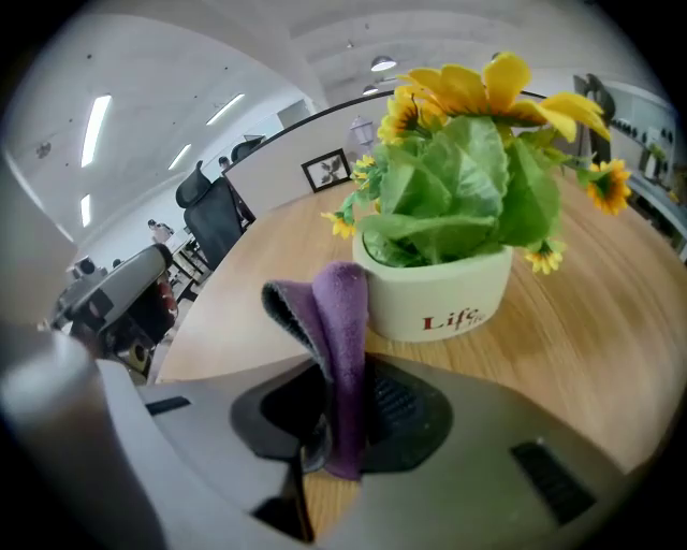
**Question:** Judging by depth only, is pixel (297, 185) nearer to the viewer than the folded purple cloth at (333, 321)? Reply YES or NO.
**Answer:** NO.

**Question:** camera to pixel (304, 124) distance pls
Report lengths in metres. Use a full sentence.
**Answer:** From where the picture was taken, pixel (304, 124) is about 0.41 metres away.

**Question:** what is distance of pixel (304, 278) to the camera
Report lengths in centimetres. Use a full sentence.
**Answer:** Relative to the camera, pixel (304, 278) sits at a depth of 23 centimetres.

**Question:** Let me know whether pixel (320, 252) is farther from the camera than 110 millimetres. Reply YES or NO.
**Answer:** YES.

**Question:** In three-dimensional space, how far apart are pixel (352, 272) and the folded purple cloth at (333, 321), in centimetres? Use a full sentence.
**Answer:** The 3D distance between pixel (352, 272) and the folded purple cloth at (333, 321) comes to 3 centimetres.

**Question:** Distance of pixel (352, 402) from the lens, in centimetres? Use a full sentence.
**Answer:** The z-distance from the camera to pixel (352, 402) is 8 centimetres.

